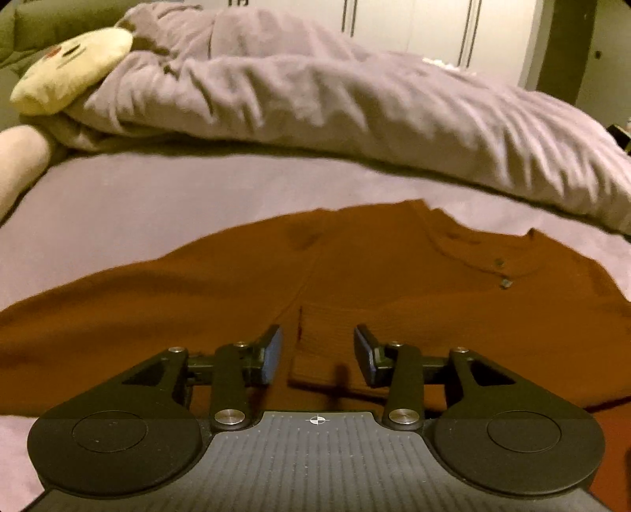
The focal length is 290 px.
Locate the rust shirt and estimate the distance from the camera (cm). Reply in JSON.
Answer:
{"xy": [355, 276], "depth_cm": 23.9}

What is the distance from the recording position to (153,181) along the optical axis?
347 millimetres

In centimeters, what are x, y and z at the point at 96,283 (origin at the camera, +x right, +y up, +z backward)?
(-18.8, -2.0, -20.1)

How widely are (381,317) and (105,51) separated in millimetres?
608

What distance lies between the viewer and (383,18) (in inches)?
54.87

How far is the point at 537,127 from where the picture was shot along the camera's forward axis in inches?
13.40

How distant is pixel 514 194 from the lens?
1.233ft

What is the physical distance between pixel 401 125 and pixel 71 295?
1.402ft

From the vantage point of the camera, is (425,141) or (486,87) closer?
(425,141)

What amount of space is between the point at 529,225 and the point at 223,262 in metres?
0.394

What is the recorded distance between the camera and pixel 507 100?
365mm

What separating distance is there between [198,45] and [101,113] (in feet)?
0.963

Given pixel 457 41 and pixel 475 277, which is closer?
pixel 475 277

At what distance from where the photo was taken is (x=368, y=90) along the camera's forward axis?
0.348m

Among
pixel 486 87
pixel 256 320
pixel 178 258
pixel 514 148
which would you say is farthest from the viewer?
pixel 486 87

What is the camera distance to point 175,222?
0.291 m

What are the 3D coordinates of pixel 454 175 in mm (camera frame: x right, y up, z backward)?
(204, 126, -388)

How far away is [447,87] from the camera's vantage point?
1.193 feet
